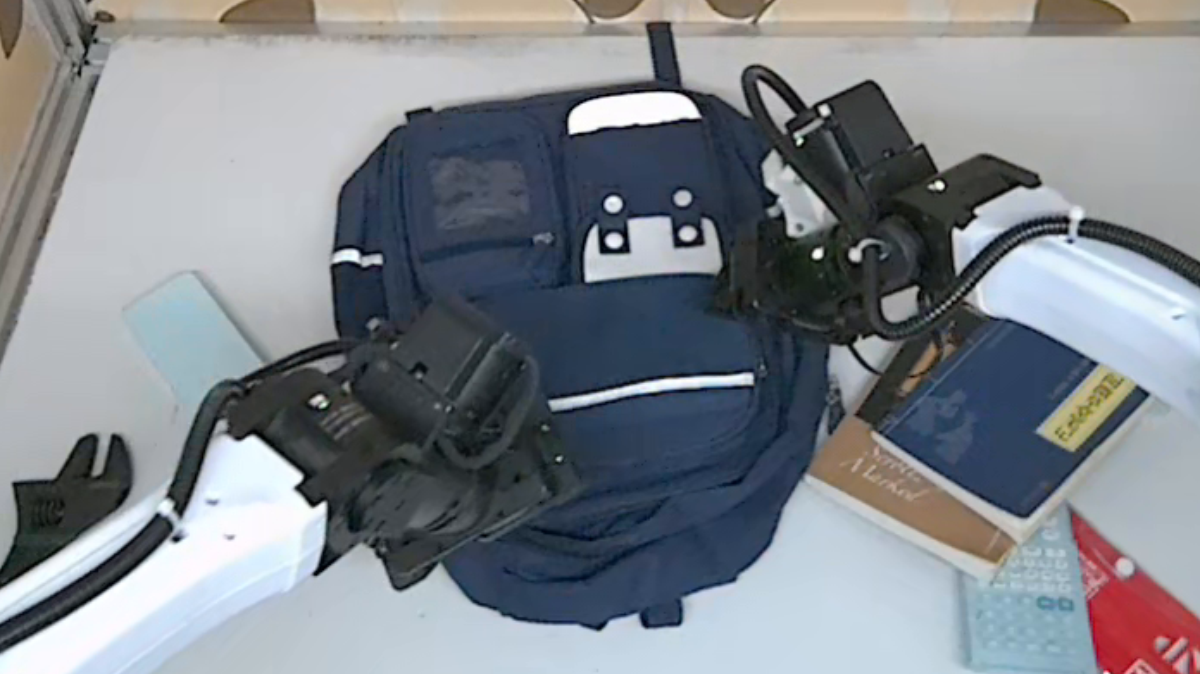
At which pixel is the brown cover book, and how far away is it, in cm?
(868, 480), 91.1 cm
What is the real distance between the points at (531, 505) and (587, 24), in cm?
64.0
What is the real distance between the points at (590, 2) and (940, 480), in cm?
57.7
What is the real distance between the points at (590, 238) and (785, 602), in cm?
31.1
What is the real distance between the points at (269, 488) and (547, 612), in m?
0.37
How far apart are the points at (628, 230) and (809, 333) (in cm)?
21.2
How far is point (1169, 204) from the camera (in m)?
1.11
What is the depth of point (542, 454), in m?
0.75
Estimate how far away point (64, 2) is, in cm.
122.7
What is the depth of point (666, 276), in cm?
101.9
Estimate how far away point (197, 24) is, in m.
1.26
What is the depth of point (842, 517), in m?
0.90
